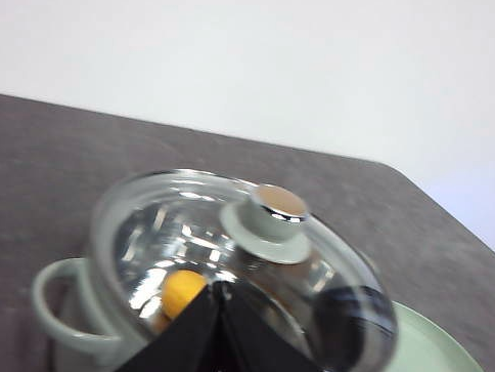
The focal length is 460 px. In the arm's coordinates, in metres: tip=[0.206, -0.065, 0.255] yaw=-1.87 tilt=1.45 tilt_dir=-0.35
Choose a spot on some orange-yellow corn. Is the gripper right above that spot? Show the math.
Orange-yellow corn: pixel (182, 290)
Going straight down, the gripper lands: below the picture
Error right in the picture: about 0.022 m
Error up in the picture: about 0.182 m
Picture right, in the arm's axes = (cos(yaw), sin(yaw)) = (cos(-1.87), sin(-1.87)) = (-0.295, -0.956)
Picture up, in the arm's axes = (-sin(yaw), cos(yaw)) = (0.956, -0.295)
Move = error right * picture right + error up * picture up = 0.022 * (-0.295, -0.956) + 0.182 * (0.956, -0.295) = (0.168, -0.075) m
Goal = tip + move = (0.206, -0.065) + (0.168, -0.075) = (0.374, -0.140) m
Distance to move = sqrt(0.168^2 + (-0.075)^2) = 0.184 m
Lined up (within 0.02 m)? 0.184 >= 0.02, so no
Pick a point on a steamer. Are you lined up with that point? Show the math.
Steamer: pixel (110, 299)
Going straight down, the gripper lands: below the picture
Error right in the picture: about -0.028 m
Error up in the picture: about 0.113 m
Picture right, in the arm's axes = (cos(yaw), sin(yaw)) = (cos(-1.87), sin(-1.87)) = (-0.295, -0.956)
Picture up, in the arm's axes = (-sin(yaw), cos(yaw)) = (0.956, -0.295)
Move = error right * picture right + error up * picture up = -0.028 * (-0.295, -0.956) + 0.113 * (0.956, -0.295) = (0.116, -0.007) m
Goal = tip + move = (0.206, -0.065) + (0.116, -0.007) = (0.322, -0.072) m
Distance to move = sqrt(0.116^2 + (-0.007)^2) = 0.116 m
Lined up (within 0.02 m)? 0.116 >= 0.02, so no
